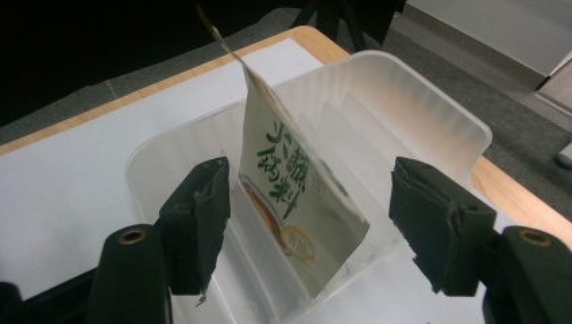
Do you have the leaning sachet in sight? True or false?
True.
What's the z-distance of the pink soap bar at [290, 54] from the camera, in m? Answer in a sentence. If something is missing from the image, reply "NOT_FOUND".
NOT_FOUND
